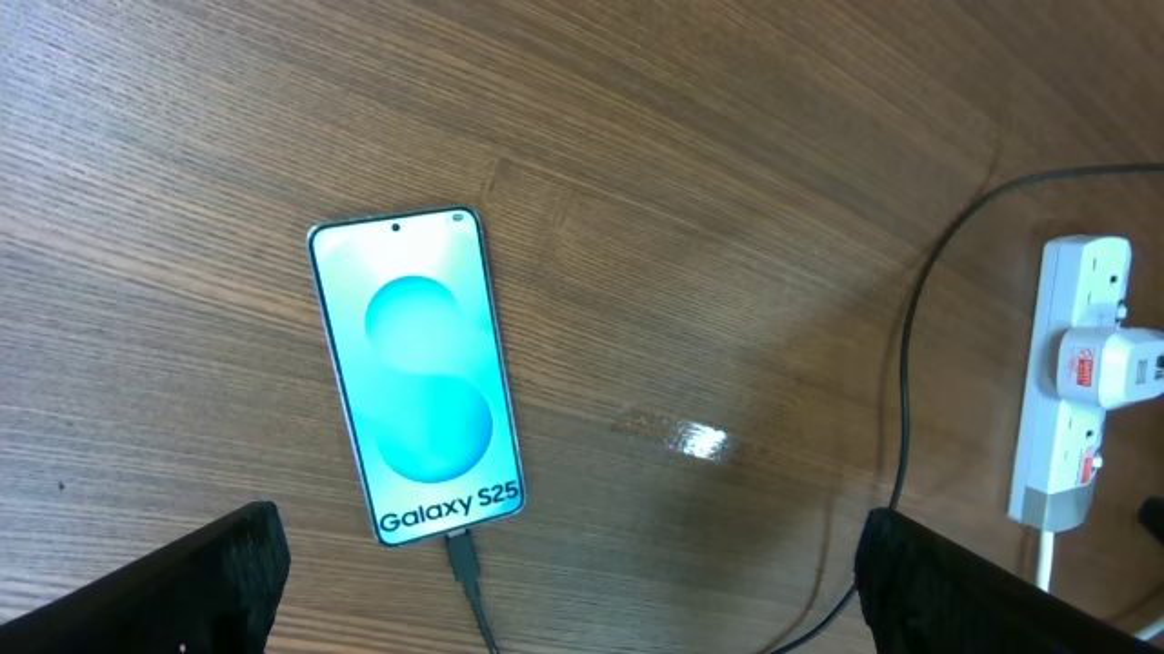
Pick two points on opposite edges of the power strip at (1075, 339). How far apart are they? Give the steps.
Physical size ≈ 20.5 cm
Opposite edges: (1048, 531), (1091, 236)
Apparent size = sqrt((1091 - 1048)^2 + (531 - 236)^2) = 298 px
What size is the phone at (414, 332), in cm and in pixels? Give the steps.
Physical size ≈ 14.3 cm
Opposite edges: (390, 217), (456, 528)
Apparent size = sqrt((456 - 390)^2 + (528 - 217)^2) = 318 px
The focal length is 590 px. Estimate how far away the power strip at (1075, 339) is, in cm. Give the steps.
Distance from the camera = focal length * physical size / apparent size = 590 * 20.5 / 298 = 40.6 cm
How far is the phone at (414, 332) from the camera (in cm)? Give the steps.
Distance from the camera = focal length * physical size / apparent size = 590 * 14.3 / 318 = 26.5 cm
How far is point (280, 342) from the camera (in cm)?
24.3
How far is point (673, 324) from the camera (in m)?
0.305
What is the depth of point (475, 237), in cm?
25.5
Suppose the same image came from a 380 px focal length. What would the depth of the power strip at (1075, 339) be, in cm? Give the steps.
Distance from the camera = focal length * physical size / apparent size = 380 * 20.5 / 298 = 26.1 cm
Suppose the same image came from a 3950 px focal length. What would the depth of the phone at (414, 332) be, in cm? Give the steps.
Distance from the camera = focal length * physical size / apparent size = 3950 * 14.3 / 318 = 177.6 cm
